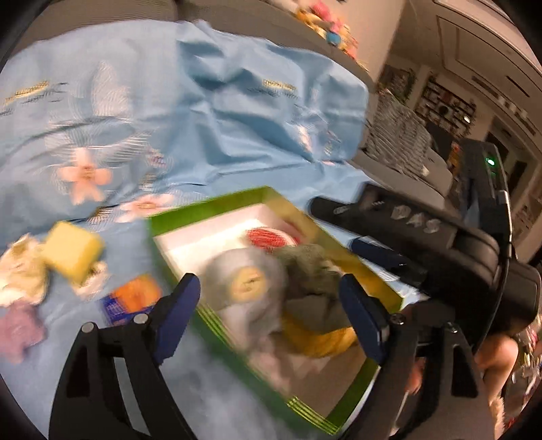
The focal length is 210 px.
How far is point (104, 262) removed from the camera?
0.681ft

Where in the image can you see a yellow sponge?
(73, 250)

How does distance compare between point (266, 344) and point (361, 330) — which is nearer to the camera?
point (361, 330)

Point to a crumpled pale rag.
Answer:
[20,271]

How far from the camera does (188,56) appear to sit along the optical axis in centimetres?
28.1

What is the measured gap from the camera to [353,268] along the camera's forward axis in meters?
0.265

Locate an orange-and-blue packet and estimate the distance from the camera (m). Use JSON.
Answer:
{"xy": [132, 298], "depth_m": 0.171}

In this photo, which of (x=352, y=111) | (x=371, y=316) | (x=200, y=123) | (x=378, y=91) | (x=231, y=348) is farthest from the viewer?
(x=378, y=91)

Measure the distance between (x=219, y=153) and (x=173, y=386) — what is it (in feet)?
1.372

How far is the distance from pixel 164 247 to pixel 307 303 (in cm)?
18.7

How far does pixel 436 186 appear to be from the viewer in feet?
3.116

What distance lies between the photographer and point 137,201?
31.1cm

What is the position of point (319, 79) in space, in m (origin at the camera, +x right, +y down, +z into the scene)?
(0.130, -0.381, 0.453)

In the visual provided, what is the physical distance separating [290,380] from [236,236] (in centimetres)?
21.8

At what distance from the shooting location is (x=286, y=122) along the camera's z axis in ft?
1.502

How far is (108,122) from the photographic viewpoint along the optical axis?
20.7 cm

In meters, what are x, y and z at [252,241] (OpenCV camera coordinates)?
(-0.027, 0.028, 0.295)

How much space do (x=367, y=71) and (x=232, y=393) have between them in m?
1.645

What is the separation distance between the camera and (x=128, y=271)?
8.49 inches

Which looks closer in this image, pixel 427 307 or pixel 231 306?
pixel 427 307
